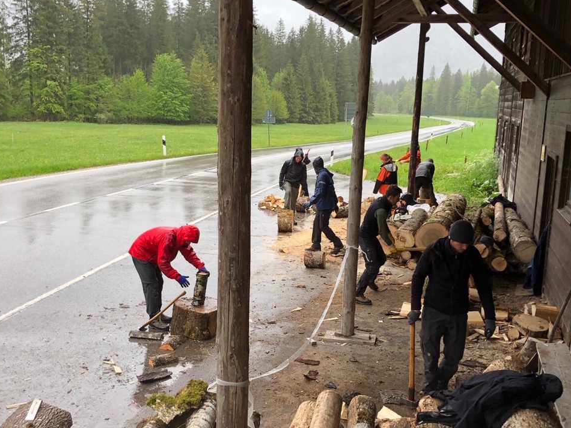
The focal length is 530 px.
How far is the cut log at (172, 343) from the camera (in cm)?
690.2
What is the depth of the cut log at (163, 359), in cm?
646.1
